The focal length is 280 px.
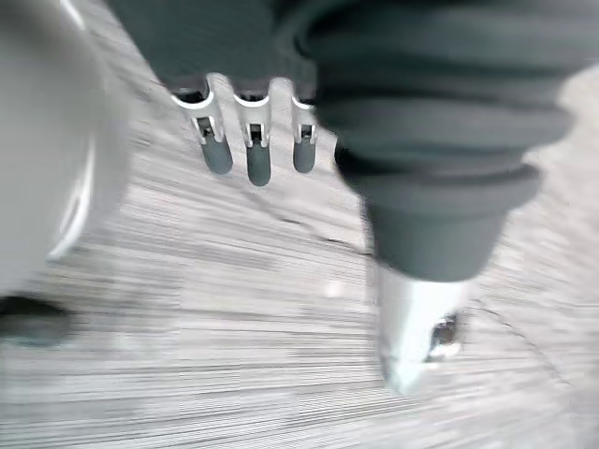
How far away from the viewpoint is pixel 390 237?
12.6cm

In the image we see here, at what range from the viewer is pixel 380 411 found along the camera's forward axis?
0.872 meters

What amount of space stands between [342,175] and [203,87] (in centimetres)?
6.3

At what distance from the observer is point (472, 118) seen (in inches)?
2.57

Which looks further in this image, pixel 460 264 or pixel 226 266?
pixel 226 266

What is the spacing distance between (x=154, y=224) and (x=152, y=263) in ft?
0.248

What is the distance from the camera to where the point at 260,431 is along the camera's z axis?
26.68 inches

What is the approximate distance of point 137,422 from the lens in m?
0.542

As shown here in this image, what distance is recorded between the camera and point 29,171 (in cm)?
11.7

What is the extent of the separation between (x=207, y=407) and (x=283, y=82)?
0.745 metres

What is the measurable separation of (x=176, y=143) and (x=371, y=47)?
0.579 m

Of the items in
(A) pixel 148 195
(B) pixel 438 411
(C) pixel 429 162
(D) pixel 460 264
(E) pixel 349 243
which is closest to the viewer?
(C) pixel 429 162

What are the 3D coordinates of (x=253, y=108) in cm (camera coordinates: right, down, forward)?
(-2.4, -5.5, 12.7)

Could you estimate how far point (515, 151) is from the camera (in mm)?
98

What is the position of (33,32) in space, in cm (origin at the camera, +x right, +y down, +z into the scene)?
(-11.9, -8.6, 12.1)

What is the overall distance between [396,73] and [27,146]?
0.142 m

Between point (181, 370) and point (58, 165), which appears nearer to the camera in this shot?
point (58, 165)

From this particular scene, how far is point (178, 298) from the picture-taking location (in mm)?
573

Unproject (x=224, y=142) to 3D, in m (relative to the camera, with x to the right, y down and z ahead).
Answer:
(-0.044, -0.047, 0.150)

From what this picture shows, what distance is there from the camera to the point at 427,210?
0.356 ft

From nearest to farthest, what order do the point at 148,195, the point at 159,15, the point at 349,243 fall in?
the point at 159,15, the point at 148,195, the point at 349,243

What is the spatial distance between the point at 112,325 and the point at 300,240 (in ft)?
1.363

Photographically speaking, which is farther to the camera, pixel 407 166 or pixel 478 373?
pixel 478 373
